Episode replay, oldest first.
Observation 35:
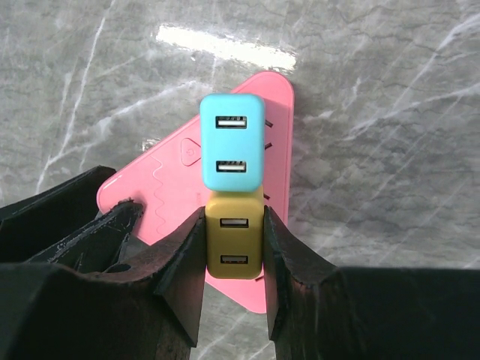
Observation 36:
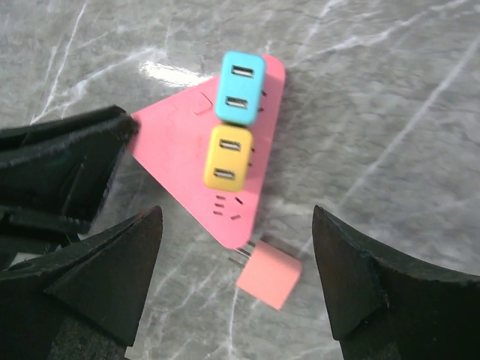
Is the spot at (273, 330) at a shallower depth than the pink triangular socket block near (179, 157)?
No.

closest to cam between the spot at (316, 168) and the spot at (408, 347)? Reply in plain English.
Between the spot at (408, 347) and the spot at (316, 168), the nearer to the camera turns out to be the spot at (408, 347).

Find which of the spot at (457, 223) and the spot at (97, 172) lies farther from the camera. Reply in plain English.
As for the spot at (457, 223) and the spot at (97, 172), the farther away is the spot at (457, 223).

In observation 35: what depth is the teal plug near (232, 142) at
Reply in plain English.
The z-distance from the camera to the teal plug near (232, 142) is 119 mm.

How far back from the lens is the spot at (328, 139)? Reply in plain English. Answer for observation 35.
The picture puts the spot at (328, 139) at a depth of 185 mm.

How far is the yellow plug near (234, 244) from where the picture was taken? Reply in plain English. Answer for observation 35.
From the lens, the yellow plug near (234, 244) is about 128 mm away.

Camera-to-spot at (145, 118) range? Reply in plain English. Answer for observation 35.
The spot at (145, 118) sits 212 mm from the camera.

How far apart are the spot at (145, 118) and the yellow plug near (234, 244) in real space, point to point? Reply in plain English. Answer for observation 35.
The segment joining the spot at (145, 118) and the yellow plug near (234, 244) has a length of 129 mm.

